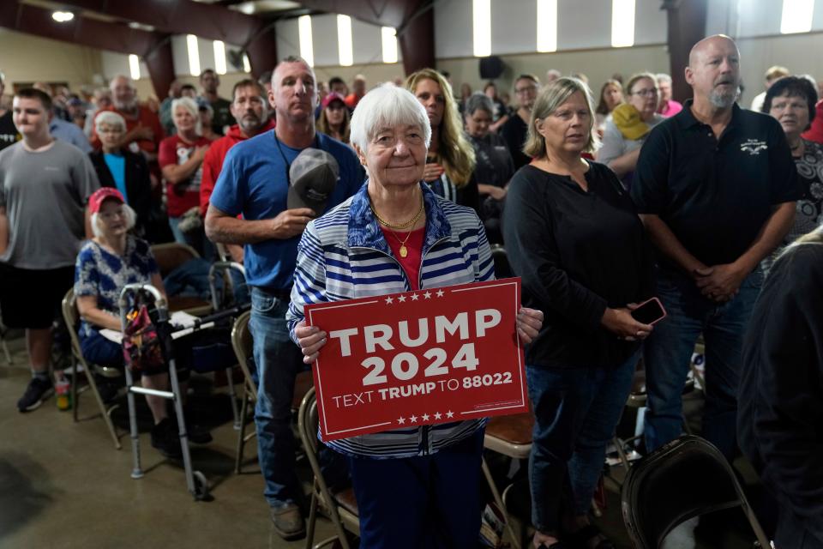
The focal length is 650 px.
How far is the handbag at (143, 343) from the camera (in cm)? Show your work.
Edge pixels: (140, 304), (151, 373)
Physical span ≈ 32.3 cm
Span in pixels = sqrt((151 - 140)^2 + (373 - 304)^2) = 70 px
Depth = focal length * physical span / span in pixels = 650 * 32.3 / 70 = 299.9 cm
